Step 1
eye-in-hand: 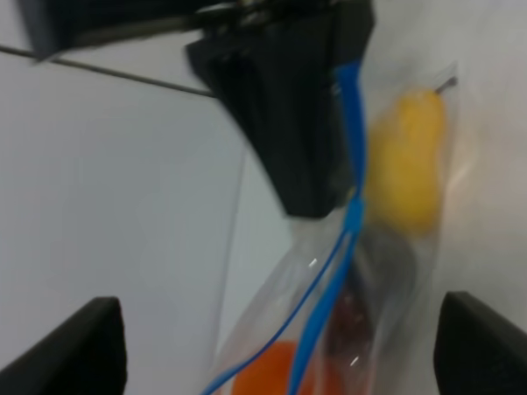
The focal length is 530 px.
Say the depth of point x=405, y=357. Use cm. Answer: 34.0 centimetres
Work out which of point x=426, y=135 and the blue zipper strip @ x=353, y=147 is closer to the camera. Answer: The blue zipper strip @ x=353, y=147
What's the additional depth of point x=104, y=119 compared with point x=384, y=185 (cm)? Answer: 24.2 centimetres
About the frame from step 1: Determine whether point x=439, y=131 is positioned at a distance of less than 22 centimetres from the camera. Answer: Nope
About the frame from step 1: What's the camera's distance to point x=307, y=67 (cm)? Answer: 17.2 centimetres
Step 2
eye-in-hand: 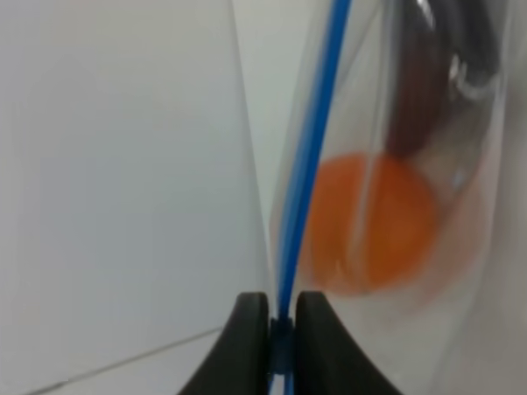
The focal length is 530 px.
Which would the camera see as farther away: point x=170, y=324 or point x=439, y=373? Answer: Point x=170, y=324
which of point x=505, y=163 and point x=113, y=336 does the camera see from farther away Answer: Point x=113, y=336
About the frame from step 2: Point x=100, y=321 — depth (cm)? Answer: 43.7 centimetres
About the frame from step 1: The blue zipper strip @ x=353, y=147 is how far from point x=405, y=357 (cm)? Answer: 20.4 centimetres
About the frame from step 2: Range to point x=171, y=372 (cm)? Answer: 46.8 centimetres
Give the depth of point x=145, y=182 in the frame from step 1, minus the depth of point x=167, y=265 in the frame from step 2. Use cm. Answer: 8.7 centimetres
